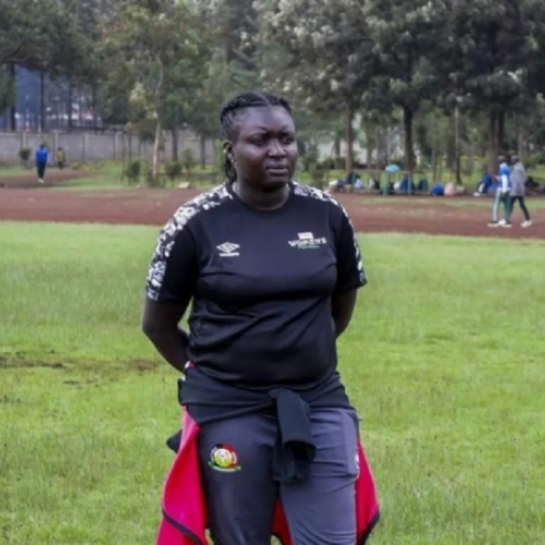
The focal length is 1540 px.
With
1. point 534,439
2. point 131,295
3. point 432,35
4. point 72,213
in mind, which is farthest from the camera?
point 432,35

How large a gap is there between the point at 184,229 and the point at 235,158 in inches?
11.0

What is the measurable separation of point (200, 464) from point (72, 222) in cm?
2922

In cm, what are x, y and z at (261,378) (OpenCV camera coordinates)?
(-3, 32, 465)

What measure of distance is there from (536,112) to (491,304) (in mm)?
33746

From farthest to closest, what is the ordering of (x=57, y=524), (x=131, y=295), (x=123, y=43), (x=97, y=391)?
1. (x=123, y=43)
2. (x=131, y=295)
3. (x=97, y=391)
4. (x=57, y=524)

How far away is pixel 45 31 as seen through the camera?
65.8 m

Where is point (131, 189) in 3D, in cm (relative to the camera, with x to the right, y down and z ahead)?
(-479, -280, 5200)

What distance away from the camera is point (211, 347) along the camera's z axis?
4734 millimetres

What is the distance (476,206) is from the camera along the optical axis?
41.8 meters

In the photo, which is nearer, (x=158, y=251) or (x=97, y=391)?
(x=158, y=251)

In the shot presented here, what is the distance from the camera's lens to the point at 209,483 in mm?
4723

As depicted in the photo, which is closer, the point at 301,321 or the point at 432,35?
the point at 301,321

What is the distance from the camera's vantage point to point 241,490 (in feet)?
15.4

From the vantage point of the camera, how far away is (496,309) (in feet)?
54.1

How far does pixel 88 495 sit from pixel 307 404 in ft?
11.1

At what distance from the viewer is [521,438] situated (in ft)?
30.8

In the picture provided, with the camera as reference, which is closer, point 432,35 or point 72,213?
point 72,213

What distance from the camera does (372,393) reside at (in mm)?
11039

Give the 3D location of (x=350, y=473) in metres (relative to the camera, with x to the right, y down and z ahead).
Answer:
(0.24, 0.62, 4.71)

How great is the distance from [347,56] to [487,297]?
110 feet

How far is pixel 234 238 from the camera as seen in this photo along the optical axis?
185 inches

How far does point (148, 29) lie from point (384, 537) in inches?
1997
